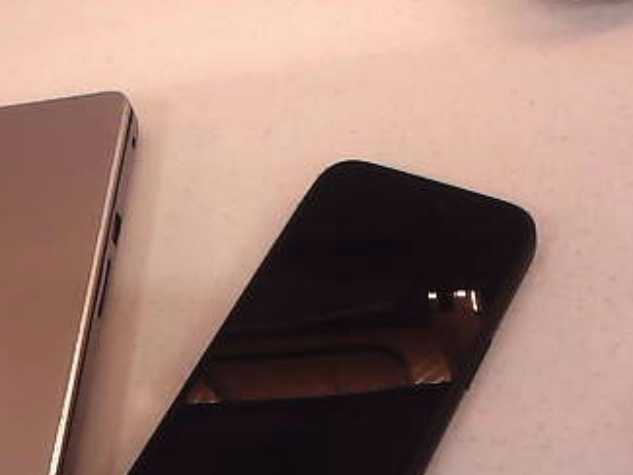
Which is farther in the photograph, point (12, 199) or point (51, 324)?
point (12, 199)

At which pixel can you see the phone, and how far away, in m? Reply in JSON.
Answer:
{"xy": [337, 392], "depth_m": 0.277}

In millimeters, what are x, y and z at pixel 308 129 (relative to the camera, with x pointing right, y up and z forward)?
(-3, 44, 359)

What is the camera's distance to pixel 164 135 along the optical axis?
1.223 feet

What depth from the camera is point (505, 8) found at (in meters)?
0.38

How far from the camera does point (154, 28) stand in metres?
0.42

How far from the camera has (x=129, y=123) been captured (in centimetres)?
35.8

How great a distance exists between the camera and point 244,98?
14.82 inches

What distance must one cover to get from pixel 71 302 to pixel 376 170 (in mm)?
120

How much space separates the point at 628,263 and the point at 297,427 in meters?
0.12

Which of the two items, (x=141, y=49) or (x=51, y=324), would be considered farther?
(x=141, y=49)

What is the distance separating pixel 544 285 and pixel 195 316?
119 millimetres

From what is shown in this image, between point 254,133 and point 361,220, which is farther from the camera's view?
point 254,133

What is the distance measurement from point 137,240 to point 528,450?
0.16 metres

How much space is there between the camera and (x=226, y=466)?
27.0 centimetres

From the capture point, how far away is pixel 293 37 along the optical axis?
393mm

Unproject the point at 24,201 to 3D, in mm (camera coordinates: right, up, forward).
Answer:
(-114, 14, 337)

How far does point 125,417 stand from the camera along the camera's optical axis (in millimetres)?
297
